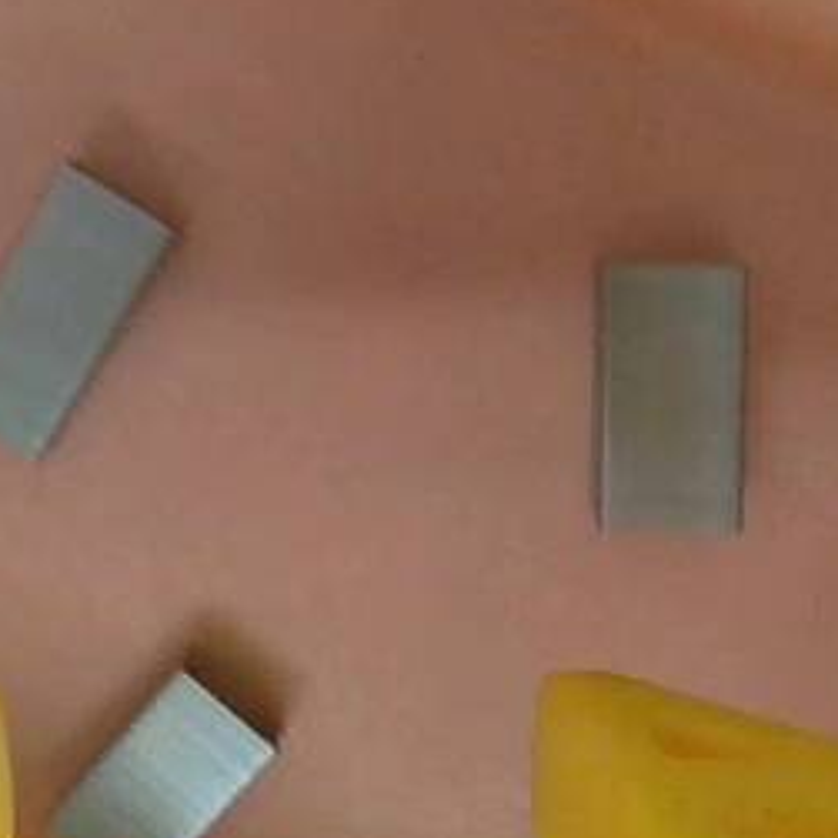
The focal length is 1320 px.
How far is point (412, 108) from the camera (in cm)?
12.4
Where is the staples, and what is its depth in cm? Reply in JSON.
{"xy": [158, 782], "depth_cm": 13.1}
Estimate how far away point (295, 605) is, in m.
0.132
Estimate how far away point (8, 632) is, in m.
0.138
